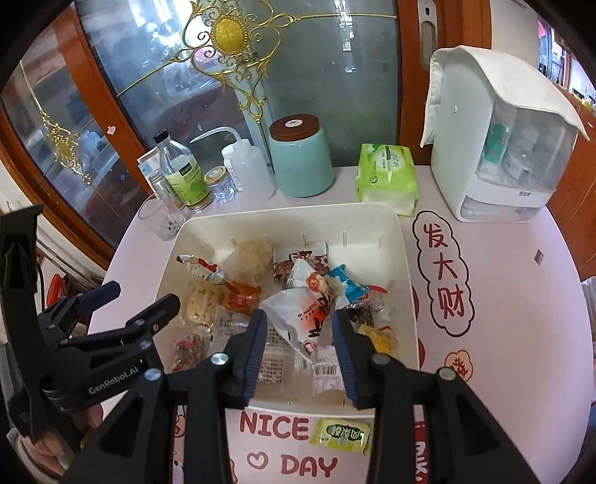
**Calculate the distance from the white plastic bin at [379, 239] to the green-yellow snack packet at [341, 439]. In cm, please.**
27.4 centimetres

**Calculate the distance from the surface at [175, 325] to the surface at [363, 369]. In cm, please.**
29.4 centimetres

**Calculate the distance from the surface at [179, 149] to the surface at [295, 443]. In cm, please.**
51.8 centimetres

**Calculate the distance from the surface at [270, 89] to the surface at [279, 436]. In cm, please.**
55.7 centimetres

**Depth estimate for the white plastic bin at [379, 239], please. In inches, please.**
12.6 inches

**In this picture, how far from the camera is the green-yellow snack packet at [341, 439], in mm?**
194 millimetres

